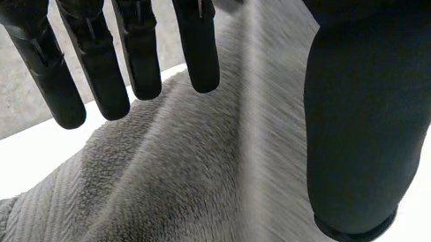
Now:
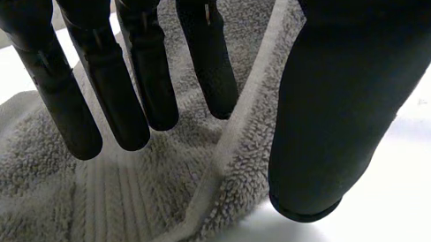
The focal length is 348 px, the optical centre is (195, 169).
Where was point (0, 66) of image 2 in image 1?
[5, 157]
